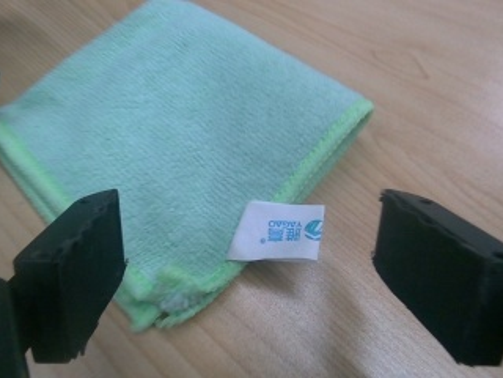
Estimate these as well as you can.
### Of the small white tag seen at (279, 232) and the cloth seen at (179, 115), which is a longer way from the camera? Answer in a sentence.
The cloth is farther.

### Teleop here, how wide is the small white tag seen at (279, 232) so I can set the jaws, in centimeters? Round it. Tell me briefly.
2 centimeters or so.

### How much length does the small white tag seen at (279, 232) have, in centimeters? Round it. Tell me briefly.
Around 3 centimeters, longest side.

